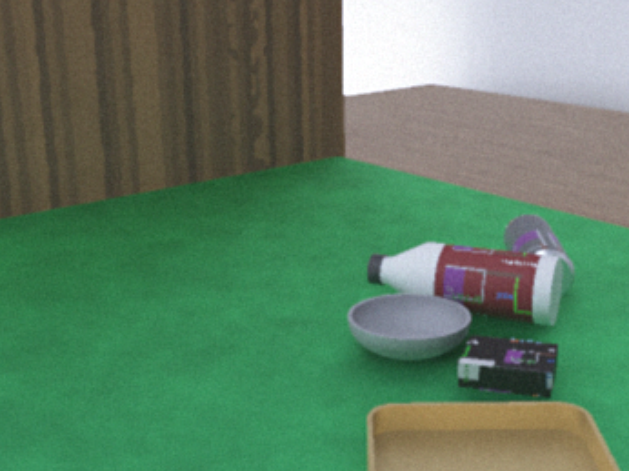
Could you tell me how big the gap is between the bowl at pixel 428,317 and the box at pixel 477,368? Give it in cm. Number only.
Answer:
0.5
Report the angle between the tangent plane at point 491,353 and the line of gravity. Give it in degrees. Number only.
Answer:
90
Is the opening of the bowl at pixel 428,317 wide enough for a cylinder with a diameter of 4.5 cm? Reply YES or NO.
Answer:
YES.
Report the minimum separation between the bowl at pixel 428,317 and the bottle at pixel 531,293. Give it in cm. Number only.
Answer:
1.2
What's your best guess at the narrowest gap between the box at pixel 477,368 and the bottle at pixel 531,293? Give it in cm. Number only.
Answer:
6.8
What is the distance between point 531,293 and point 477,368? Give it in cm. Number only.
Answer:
13.1
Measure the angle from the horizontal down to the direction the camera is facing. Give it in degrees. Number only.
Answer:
17
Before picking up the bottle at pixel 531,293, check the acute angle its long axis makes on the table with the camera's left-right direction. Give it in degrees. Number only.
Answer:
24
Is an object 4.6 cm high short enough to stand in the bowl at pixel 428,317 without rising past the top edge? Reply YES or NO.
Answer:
NO.
